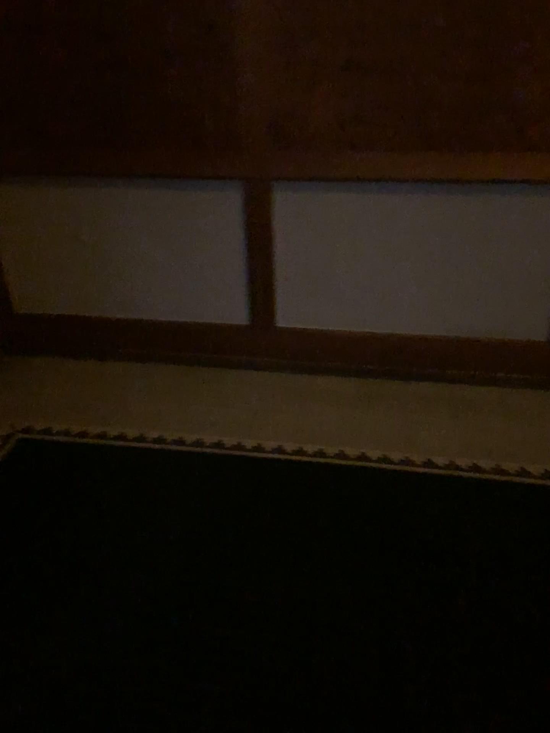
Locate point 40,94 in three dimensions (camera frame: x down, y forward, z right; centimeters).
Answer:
(-104, 241, -92)

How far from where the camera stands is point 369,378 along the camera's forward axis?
2744 millimetres

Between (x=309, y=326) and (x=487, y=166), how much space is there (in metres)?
0.97

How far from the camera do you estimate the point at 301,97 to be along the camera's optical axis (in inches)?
88.0

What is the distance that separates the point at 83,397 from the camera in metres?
2.67

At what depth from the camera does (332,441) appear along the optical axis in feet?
7.75

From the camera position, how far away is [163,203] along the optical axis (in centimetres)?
257

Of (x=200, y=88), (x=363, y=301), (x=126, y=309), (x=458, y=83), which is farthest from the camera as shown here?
(x=126, y=309)

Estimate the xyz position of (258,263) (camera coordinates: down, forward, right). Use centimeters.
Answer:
(-40, 260, -7)

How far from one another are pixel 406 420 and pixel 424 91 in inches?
48.4

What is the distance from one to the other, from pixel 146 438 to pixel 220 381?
496 millimetres

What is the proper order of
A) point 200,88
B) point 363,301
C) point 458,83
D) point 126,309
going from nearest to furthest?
point 458,83 < point 200,88 < point 363,301 < point 126,309

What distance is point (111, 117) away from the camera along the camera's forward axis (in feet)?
7.86

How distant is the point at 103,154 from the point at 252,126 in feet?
2.08

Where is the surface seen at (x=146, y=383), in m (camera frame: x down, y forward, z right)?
(0.11, 2.76, -0.58)

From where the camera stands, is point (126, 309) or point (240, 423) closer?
point (240, 423)

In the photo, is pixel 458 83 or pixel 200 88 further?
pixel 200 88

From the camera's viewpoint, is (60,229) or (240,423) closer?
(240,423)

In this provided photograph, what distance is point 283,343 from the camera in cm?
278

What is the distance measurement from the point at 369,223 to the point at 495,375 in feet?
2.83

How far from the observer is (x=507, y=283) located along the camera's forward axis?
8.07ft

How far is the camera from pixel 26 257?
282 cm

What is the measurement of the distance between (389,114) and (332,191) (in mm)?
355
